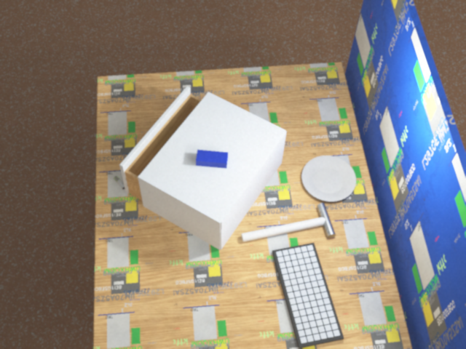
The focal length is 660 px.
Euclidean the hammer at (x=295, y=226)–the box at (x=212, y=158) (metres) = 0.33
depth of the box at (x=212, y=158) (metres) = 1.90
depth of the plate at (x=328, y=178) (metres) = 2.11
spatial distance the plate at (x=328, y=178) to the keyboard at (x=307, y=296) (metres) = 0.42
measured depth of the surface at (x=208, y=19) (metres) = 3.38
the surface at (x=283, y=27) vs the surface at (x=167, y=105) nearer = surface at (x=167, y=105)
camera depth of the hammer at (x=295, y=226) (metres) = 1.99
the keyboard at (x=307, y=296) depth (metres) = 1.88
